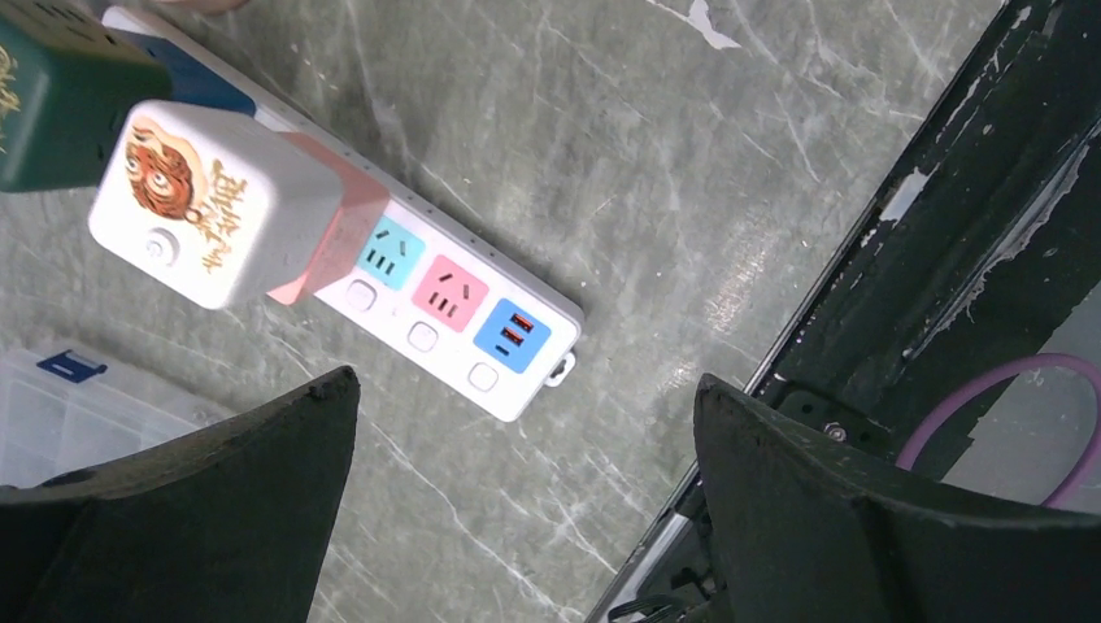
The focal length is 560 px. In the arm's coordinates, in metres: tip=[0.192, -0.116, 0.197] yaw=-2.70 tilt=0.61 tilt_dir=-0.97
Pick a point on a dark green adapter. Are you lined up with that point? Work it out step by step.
Dark green adapter: pixel (52, 97)
Going straight down, the gripper lands at: (576, 255)
Gap right in the image ≈ -0.171 m
Gap up in the image ≈ 0.075 m
Image right, in the arm's axes = (cos(yaw), sin(yaw)) = (cos(-2.70), sin(-2.70)) = (-0.904, -0.427)
Image up, in the arm's axes = (-sin(yaw), cos(yaw)) = (0.427, -0.904)
Move = gap right * image right + gap up * image up = -0.171 * (-0.904, -0.427) + 0.075 * (0.427, -0.904) = (0.187, 0.005) m
Target = tip + move = (0.192, -0.116) + (0.187, 0.005) = (0.379, -0.111) m
Length of the move = sqrt(0.187^2 + 0.005^2) = 0.187 m
Lined up (within 0.02 m)? 0.187 >= 0.02, so no
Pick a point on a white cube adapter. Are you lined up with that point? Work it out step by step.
White cube adapter: pixel (214, 200)
Going straight down, the gripper lands at: (576, 255)
Gap right in the image ≈ -0.113 m
Gap up in the image ≈ 0.042 m
Image right, in the arm's axes = (cos(yaw), sin(yaw)) = (cos(-2.70), sin(-2.70)) = (-0.904, -0.427)
Image up, in the arm's axes = (-sin(yaw), cos(yaw)) = (0.427, -0.904)
Move = gap right * image right + gap up * image up = -0.113 * (-0.904, -0.427) + 0.042 * (0.427, -0.904) = (0.120, 0.010) m
Target = tip + move = (0.192, -0.116) + (0.120, 0.010) = (0.312, -0.106) m
Length of the move = sqrt(0.120^2 + 0.010^2) = 0.120 m
Lined up (within 0.02 m)? 0.120 >= 0.02, so no
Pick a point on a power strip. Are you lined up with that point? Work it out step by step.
Power strip: pixel (447, 305)
Going straight down, the gripper lands at: (576, 255)
Gap right in the image ≈ -0.071 m
Gap up in the image ≈ -0.025 m
Image right, in the arm's axes = (cos(yaw), sin(yaw)) = (cos(-2.70), sin(-2.70)) = (-0.904, -0.427)
Image up, in the arm's axes = (-sin(yaw), cos(yaw)) = (0.427, -0.904)
Move = gap right * image right + gap up * image up = -0.071 * (-0.904, -0.427) + (-0.025) * (0.427, -0.904) = (0.054, 0.053) m
Target = tip + move = (0.192, -0.116) + (0.054, 0.053) = (0.246, -0.063) m
Length of the move = sqrt(0.054^2 + 0.053^2) = 0.076 m
Lined up (within 0.02 m)? 0.076 >= 0.02, so no
